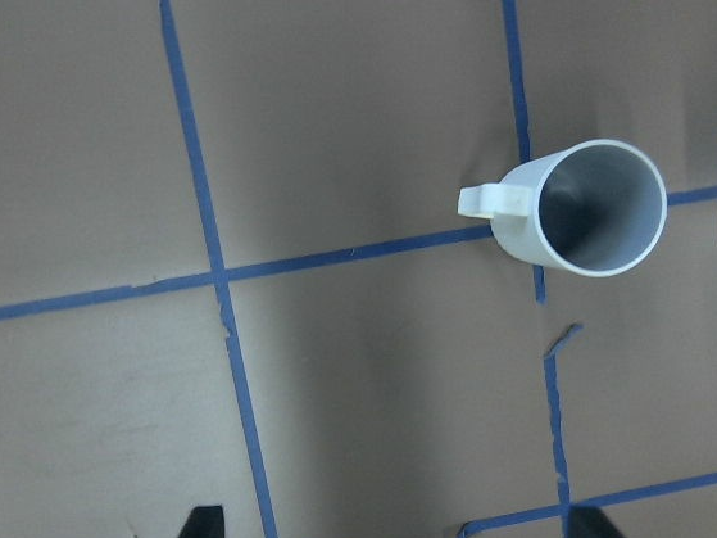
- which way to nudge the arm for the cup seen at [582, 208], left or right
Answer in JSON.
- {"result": "right"}
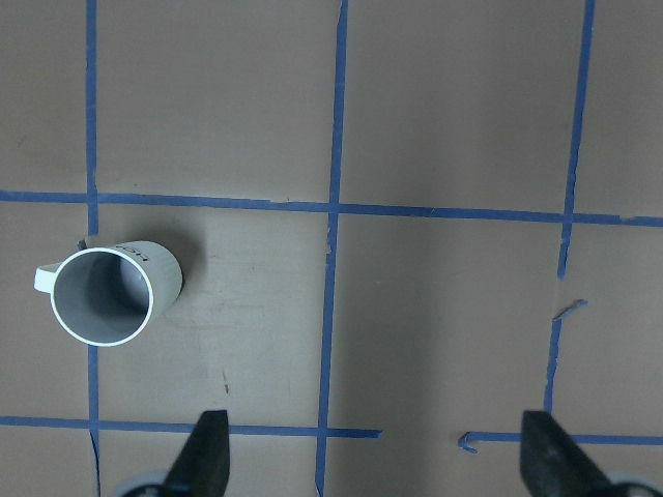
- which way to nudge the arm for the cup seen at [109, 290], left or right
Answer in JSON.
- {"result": "left"}
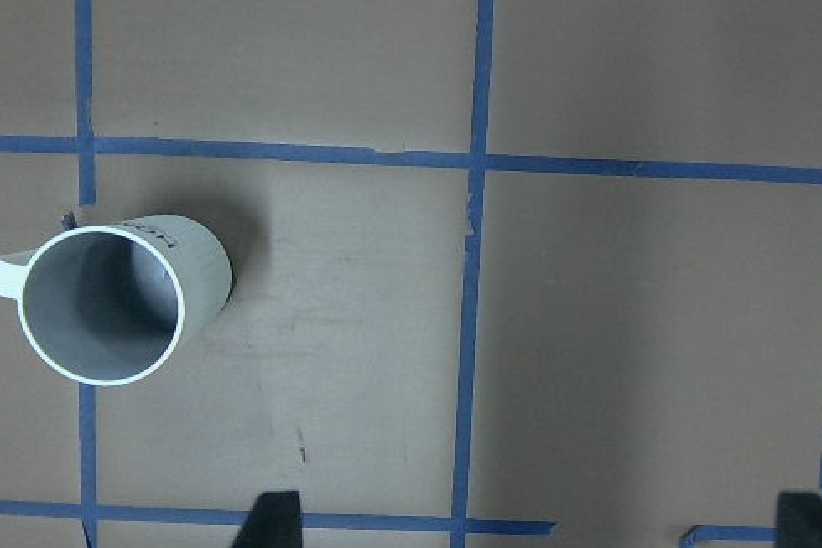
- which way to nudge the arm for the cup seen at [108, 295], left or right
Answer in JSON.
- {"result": "left"}
